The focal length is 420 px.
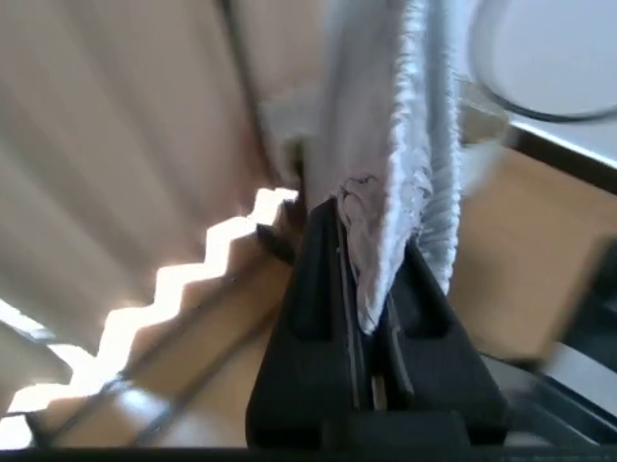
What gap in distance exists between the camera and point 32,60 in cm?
67.1

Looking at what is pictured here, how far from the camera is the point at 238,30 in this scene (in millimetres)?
907

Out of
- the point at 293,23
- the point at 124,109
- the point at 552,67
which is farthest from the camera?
the point at 552,67

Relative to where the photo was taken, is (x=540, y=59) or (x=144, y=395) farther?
(x=540, y=59)

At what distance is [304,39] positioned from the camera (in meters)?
1.061

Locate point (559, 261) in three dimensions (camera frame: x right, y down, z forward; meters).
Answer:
(0.692, 0.083, 1.135)

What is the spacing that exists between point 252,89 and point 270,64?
0.074 metres

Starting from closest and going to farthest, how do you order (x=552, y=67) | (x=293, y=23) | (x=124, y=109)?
1. (x=124, y=109)
2. (x=293, y=23)
3. (x=552, y=67)

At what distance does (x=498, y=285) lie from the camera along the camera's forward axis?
1.110 m

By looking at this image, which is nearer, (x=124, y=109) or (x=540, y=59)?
(x=124, y=109)

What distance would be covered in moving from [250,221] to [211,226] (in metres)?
0.134

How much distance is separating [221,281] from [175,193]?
0.304 meters

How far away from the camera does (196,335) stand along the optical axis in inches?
43.67

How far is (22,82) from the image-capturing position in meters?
0.683

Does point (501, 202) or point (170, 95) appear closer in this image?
point (170, 95)

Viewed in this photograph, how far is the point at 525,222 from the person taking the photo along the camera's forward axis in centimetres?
121.7

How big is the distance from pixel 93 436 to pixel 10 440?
0.192 metres

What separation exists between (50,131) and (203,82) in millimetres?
316

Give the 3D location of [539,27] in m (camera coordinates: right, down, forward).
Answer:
(0.662, -0.585, 1.182)

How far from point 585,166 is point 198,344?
1.269 meters

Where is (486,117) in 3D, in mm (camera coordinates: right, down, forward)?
(403, -258, 940)

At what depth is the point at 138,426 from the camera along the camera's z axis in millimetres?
989

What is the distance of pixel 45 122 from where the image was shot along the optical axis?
0.742m
